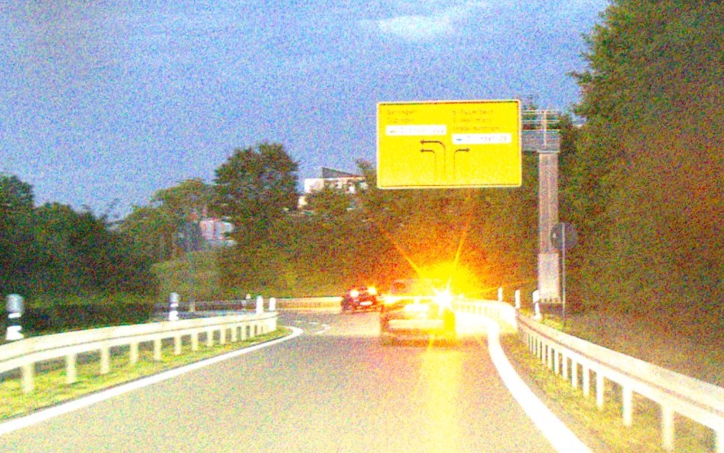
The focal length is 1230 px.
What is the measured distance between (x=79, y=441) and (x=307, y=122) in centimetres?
4173

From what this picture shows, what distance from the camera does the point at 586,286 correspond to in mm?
52395

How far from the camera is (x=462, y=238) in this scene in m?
76.1

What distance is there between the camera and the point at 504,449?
11007 mm

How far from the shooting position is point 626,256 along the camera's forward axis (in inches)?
1713

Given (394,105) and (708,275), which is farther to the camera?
(394,105)

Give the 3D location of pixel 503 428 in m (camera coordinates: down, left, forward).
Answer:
(1.96, -1.44, 12.59)

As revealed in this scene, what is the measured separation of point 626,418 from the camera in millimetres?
13239

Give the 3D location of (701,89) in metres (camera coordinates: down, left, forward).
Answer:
(-2.73, -7.11, 26.33)

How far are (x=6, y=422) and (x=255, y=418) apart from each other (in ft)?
8.68

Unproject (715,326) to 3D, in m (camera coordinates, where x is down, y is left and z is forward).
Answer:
(2.21, -8.20, 28.95)

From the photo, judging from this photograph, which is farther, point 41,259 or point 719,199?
point 41,259

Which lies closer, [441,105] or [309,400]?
[309,400]

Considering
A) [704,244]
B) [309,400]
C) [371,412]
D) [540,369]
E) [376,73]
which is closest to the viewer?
[371,412]

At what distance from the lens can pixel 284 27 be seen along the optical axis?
5247 cm

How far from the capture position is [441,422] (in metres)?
13.2

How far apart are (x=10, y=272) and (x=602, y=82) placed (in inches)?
732

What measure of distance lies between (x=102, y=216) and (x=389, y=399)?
25727 mm

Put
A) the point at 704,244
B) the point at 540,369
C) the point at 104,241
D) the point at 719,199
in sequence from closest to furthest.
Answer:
the point at 540,369 → the point at 719,199 → the point at 704,244 → the point at 104,241

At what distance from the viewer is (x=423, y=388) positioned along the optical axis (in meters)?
17.5

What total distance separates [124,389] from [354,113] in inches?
1432

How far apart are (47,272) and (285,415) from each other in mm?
19350

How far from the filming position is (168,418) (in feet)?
43.5
